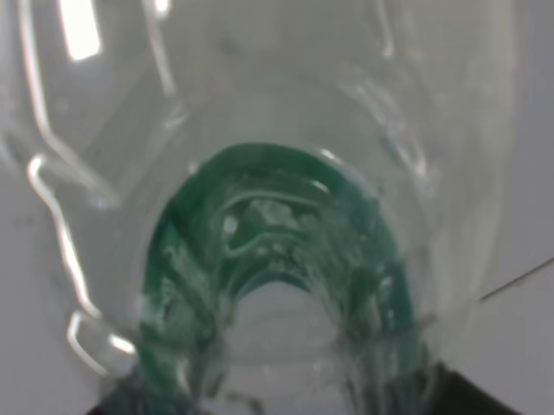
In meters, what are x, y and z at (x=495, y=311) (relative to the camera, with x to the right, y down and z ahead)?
(0.150, 0.071, 0.371)

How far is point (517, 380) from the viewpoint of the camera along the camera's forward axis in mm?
394

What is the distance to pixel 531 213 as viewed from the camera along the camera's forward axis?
1.140 ft

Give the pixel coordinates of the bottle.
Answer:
[278,260]

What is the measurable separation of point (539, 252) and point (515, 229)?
1.05 inches

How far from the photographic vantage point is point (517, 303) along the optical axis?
1.223 ft

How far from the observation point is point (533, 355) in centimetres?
39.3

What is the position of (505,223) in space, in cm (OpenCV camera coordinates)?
(14.8, 0.8, 34.8)

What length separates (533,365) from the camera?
395mm

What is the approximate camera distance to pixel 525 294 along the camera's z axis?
37.2 cm

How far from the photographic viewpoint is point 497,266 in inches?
14.02

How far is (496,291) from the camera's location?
0.365 metres

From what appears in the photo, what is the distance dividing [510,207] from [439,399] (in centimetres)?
29.9
